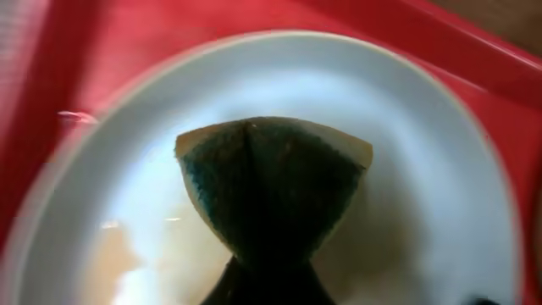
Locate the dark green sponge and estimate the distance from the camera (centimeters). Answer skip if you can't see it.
(267, 191), 6.5 centimeters
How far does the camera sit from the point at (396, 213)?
~12.1 centimeters
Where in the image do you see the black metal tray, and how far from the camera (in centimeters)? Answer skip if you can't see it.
skip
